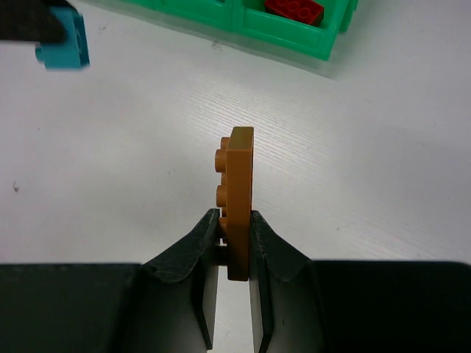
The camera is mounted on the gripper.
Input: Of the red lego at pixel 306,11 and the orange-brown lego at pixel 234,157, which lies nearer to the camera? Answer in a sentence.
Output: That would be the orange-brown lego.
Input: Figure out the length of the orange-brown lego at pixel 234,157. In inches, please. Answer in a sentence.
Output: It's about 2.7 inches long.
